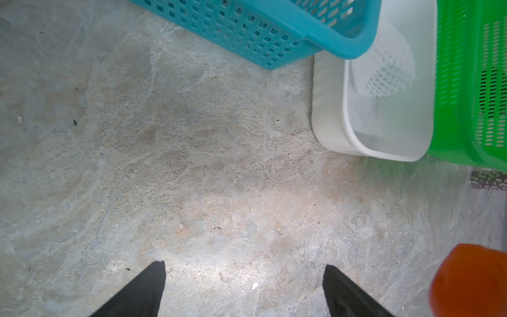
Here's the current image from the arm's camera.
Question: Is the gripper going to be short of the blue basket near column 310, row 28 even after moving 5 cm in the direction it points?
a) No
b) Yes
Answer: b

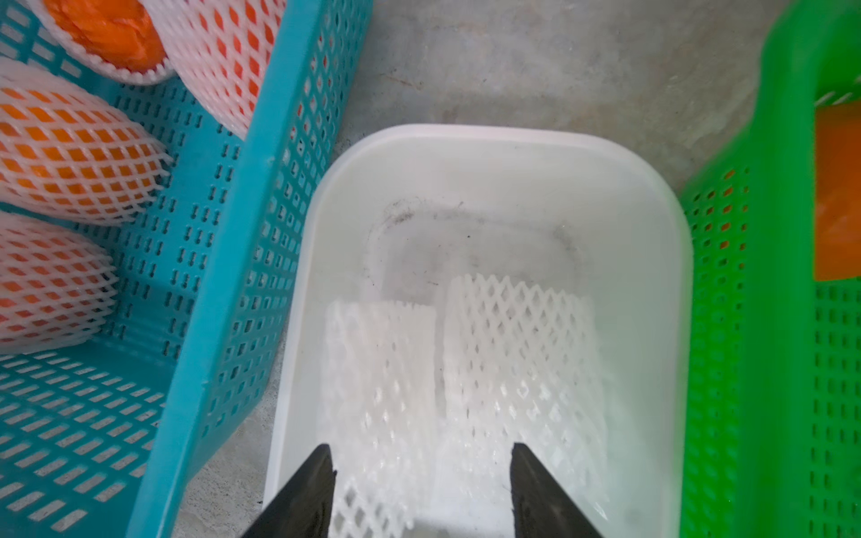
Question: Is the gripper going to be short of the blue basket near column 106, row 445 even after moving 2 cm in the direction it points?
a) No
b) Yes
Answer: b

